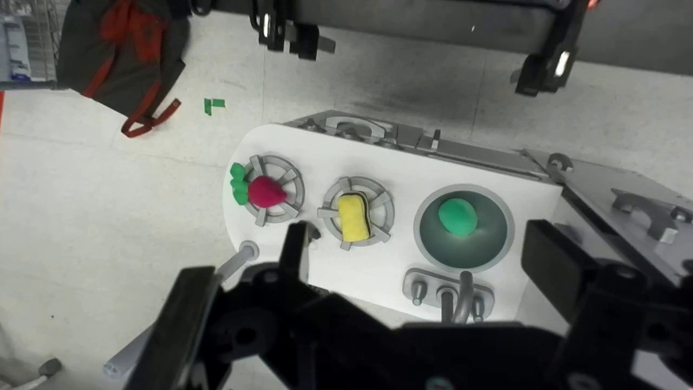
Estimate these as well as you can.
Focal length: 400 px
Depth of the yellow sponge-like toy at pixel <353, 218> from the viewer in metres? 0.659 metres
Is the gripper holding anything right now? No, the gripper's jaws are open and don't appear to be holding anything.
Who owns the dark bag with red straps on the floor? Can't tell from the photo.
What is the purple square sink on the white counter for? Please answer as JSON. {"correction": "The sink is grey and round, not purple and square.", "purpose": "It is the basin of what looks like a toy kitchen."}
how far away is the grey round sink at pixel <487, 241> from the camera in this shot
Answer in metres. 0.669 metres
